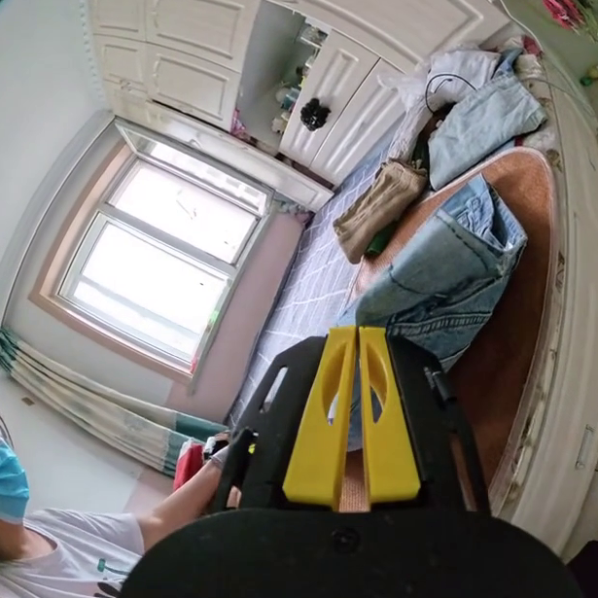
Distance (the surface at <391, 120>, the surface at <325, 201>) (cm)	101
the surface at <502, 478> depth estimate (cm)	20
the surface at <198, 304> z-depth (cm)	274
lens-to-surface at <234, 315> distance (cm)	247
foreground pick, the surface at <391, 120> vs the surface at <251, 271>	surface at <391, 120>
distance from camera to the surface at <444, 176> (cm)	63
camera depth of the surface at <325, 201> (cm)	225
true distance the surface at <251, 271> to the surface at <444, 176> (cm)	209
